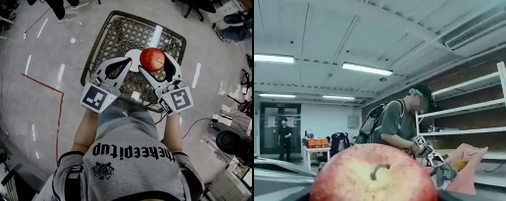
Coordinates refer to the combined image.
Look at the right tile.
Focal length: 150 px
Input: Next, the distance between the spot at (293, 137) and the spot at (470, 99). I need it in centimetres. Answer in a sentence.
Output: The vector from the spot at (293, 137) to the spot at (470, 99) has a length of 554 cm.
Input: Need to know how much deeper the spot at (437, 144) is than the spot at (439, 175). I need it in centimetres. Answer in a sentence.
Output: From the camera, the spot at (437, 144) is more distant than the spot at (439, 175) by 165 cm.
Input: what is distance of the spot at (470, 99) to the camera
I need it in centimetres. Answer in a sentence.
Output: The distance from the camera to the spot at (470, 99) is 272 cm.
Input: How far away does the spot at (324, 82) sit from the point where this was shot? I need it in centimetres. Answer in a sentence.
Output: The distance between the lens and the spot at (324, 82) is 429 cm.
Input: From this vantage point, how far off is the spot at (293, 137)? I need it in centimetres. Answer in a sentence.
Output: The estimated depth of the spot at (293, 137) from the camera is 477 cm.
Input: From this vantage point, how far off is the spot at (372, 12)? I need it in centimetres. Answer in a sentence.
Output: Along the camera's viewing axis, the spot at (372, 12) is 182 cm out.
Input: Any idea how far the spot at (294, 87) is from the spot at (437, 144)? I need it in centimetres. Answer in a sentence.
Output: The spot at (437, 144) lies at a distance from the spot at (294, 87) of about 440 cm.
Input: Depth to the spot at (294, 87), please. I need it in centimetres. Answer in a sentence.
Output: In camera coordinates, the spot at (294, 87) has a depth of 434 cm.
